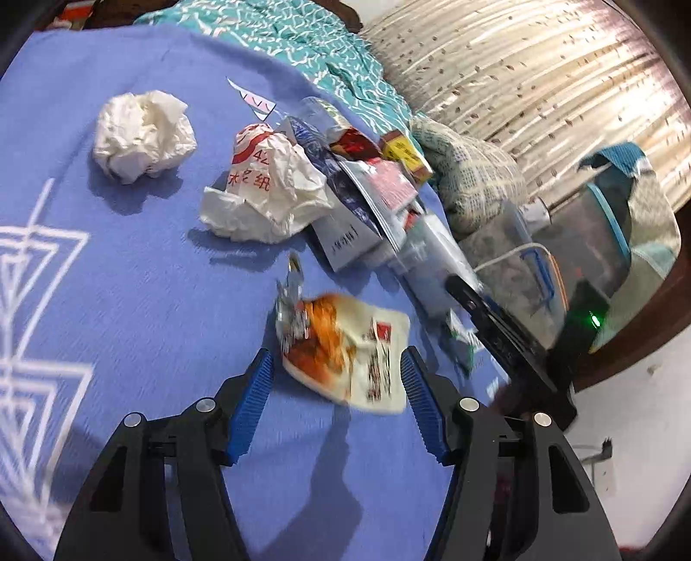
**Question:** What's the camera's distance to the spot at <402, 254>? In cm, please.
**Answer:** around 22.9 centimeters

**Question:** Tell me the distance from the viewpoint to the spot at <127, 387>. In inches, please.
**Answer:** around 3.1 inches

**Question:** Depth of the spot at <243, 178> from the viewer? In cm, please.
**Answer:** around 12.7 centimeters

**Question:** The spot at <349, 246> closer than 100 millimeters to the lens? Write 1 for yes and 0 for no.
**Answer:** 0

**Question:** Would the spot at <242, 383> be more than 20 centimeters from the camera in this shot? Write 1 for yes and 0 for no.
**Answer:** 0

